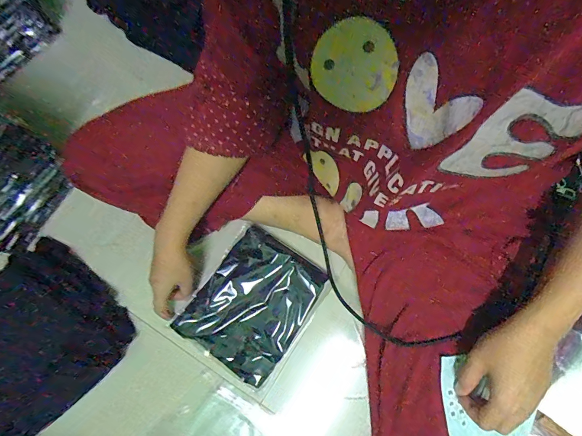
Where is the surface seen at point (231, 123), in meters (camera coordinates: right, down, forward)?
(-0.063, -0.102, 0.378)

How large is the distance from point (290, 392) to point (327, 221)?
253 millimetres

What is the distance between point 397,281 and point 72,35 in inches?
28.90

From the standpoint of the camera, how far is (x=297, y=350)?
0.503 m

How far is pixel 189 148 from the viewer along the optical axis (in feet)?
1.333

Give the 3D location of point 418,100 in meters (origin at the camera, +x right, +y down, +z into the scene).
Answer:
(0.092, -0.085, 0.242)

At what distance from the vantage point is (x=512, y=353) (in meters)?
0.309

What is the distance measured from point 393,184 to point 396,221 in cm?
10.4

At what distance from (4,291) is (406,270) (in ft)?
1.827

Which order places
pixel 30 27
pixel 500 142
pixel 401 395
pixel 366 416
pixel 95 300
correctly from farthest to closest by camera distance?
1. pixel 30 27
2. pixel 95 300
3. pixel 366 416
4. pixel 401 395
5. pixel 500 142

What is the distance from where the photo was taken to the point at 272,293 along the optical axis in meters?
0.507

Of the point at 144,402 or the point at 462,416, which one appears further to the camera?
the point at 144,402

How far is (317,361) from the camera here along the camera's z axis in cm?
50.1

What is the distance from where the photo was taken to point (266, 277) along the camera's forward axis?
509 millimetres

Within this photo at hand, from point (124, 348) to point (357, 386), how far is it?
0.346 m

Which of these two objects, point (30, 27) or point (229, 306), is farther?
point (30, 27)

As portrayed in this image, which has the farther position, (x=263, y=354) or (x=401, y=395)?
(x=263, y=354)

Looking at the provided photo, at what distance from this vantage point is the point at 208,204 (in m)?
0.442

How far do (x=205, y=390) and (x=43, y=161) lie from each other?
1.332ft

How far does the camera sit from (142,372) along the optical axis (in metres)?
0.520

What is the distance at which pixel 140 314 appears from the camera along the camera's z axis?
54.5 centimetres

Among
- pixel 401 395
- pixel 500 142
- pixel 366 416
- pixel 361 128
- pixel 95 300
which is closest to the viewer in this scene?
pixel 500 142

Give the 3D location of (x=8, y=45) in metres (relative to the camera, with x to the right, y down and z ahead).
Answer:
(-0.458, -0.283, 0.600)
